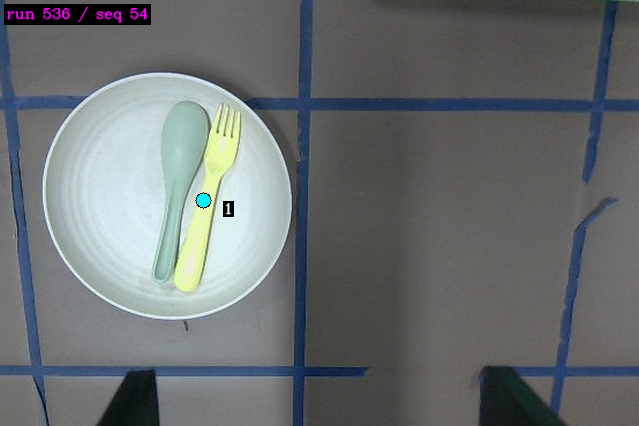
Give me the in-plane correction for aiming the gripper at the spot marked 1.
It needs 7.9 cm to the left and 2.0 cm up.
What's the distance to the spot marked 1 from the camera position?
43.7 cm from the camera.
